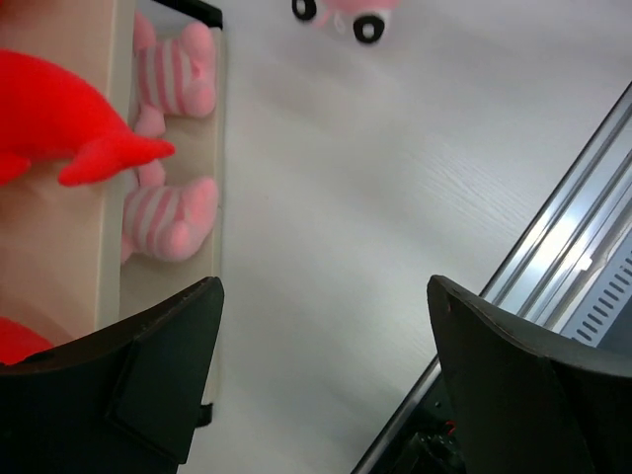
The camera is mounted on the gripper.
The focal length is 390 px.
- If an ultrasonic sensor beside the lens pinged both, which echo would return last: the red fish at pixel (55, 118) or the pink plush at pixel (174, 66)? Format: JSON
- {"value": "the pink plush"}
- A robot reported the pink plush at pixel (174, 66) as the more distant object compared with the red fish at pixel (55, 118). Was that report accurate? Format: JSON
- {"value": "yes"}
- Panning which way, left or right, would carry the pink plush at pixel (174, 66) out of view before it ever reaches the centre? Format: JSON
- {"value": "right"}
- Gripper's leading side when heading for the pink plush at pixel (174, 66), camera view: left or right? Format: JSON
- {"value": "left"}
